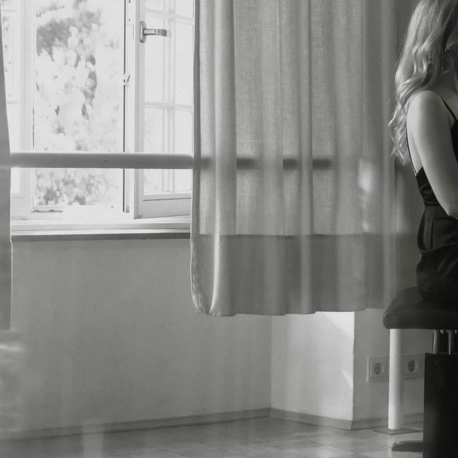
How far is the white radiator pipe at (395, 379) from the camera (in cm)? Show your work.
Edges: (394, 328), (394, 429)
Physical span: about 34.7 cm
Span in pixels = 429 - 328 = 101 px
Focal length: about 1060 px
Distance from the camera = focal length * physical span / span in pixels = 1060 * 34.7 / 101 = 364.2 cm
